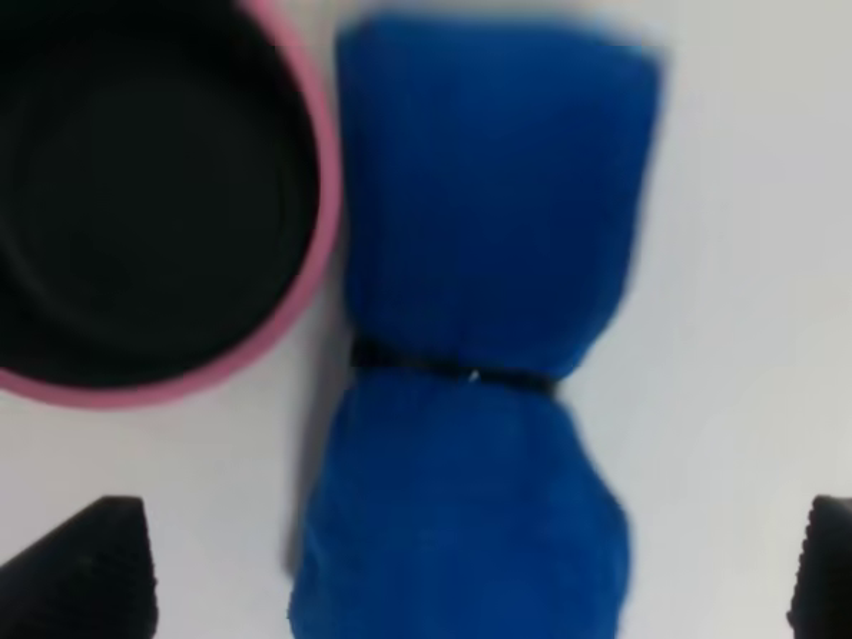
### How much further along its pointing direction must the tool tip go to reach the level of the pink cup at pixel (142, 202)?
Options: 5.9 cm | 10.3 cm | 3.4 cm | 17.8 cm
10.3 cm

### Which way should I jog the tool to line it up with the pink cup at pixel (142, 202), left or right?
Options: left | right
left

### How far do you have to raise or lower the gripper, in its own frame, to point straight at the pink cup at pixel (142, 202)?
Options: down 2.6 cm | up 2.6 cm
up 2.6 cm

